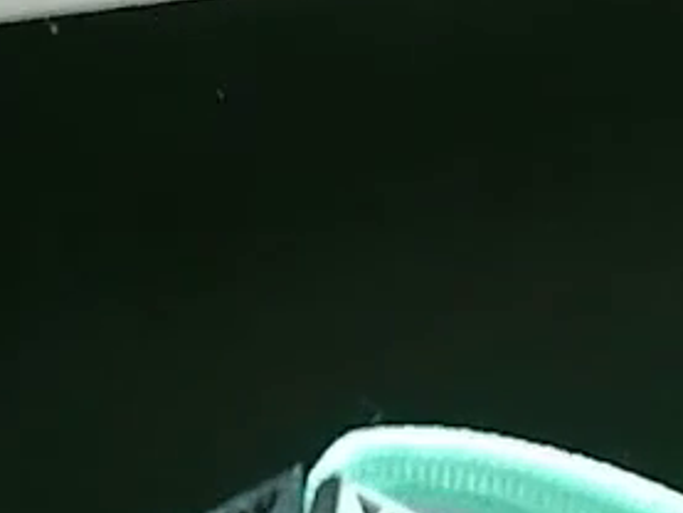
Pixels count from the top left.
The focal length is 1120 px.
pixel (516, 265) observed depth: 27.5 centimeters.
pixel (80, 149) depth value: 27.5 centimeters.
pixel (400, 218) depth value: 27.5 centimeters.
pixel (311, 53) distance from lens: 28.3 centimeters.
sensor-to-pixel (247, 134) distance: 27.8 centimeters.
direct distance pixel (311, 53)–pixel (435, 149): 3.9 centimeters.
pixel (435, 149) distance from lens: 28.0 centimeters.
